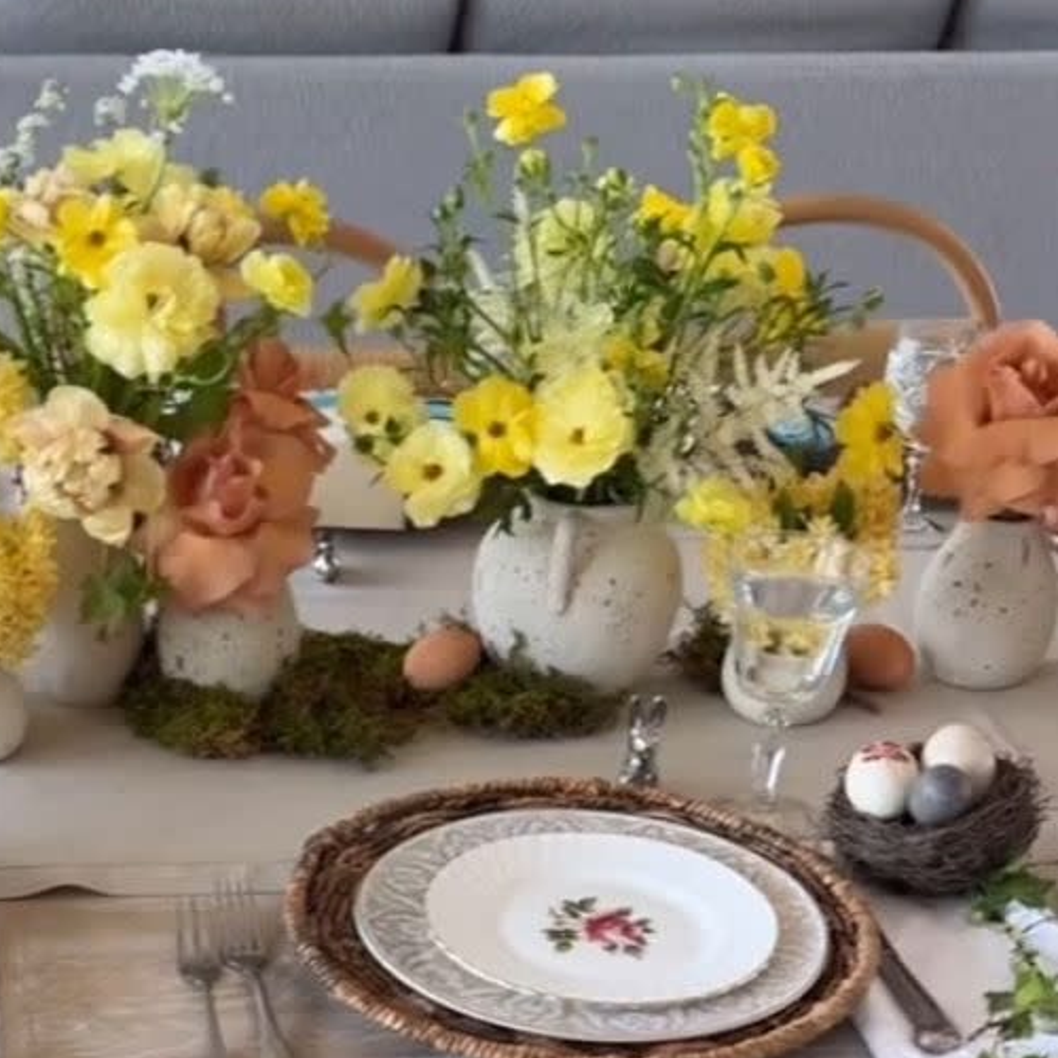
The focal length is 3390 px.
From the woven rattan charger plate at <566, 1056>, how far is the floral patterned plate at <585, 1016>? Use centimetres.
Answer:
4.4 centimetres
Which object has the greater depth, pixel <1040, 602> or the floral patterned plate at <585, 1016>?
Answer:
pixel <1040, 602>
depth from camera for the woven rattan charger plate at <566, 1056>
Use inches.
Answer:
71.8 inches
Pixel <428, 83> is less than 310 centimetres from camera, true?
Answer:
no
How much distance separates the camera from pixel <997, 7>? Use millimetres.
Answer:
4413 millimetres
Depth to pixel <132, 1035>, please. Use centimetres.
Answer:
188.8 centimetres
